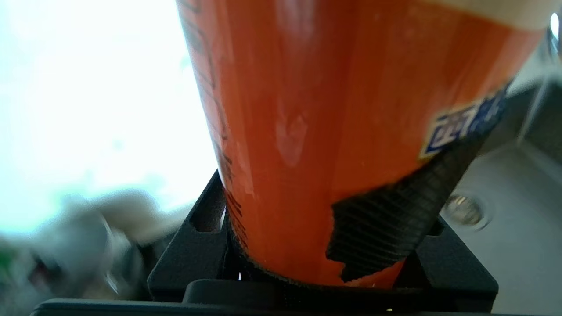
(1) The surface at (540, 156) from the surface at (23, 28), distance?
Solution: Around 105.9 cm
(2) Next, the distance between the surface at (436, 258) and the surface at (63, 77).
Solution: Around 52.9 cm
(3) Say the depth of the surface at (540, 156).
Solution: Around 71.2 cm
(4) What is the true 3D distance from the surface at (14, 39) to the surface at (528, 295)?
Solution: Around 97.1 cm
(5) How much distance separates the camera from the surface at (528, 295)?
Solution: Around 56.7 cm
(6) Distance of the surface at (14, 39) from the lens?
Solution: Around 37.3 cm
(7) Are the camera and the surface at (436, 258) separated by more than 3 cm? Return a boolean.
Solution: True
